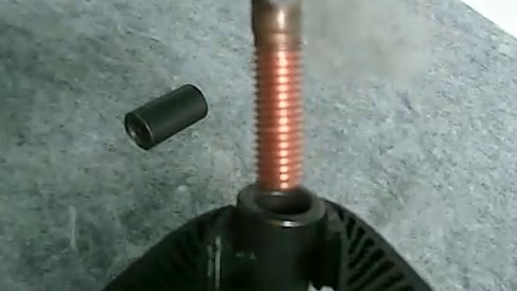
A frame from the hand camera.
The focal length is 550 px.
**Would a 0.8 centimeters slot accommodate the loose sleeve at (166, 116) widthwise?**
no

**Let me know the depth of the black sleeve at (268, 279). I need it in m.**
Its depth is about 0.115 meters.

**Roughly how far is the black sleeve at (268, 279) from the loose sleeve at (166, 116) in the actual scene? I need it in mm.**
About 137 millimeters, straight-line.

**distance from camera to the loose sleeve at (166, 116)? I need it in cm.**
The depth is 23.6 centimeters.

